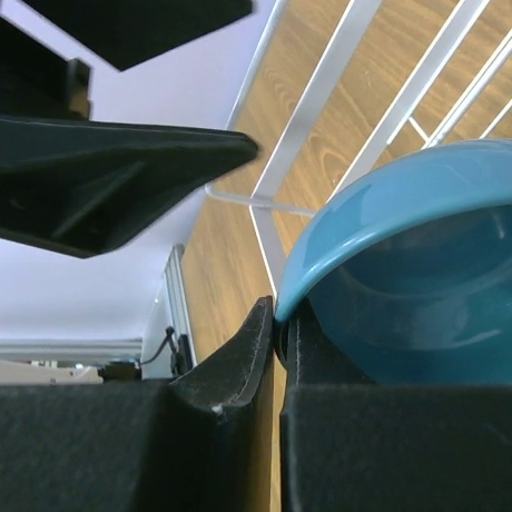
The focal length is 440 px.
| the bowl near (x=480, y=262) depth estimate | 0.170m |
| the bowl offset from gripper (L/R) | 0.075m right |
